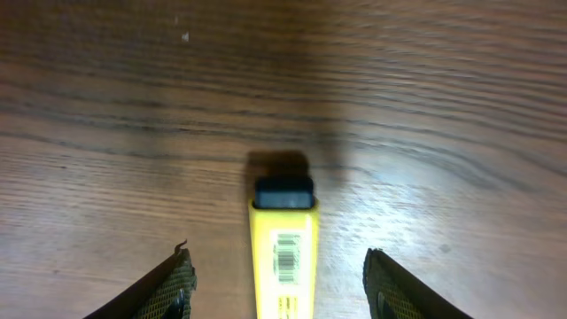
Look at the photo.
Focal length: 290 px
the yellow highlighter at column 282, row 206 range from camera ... 10.1 cm
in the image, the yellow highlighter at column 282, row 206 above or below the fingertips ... above
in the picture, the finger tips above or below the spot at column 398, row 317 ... above
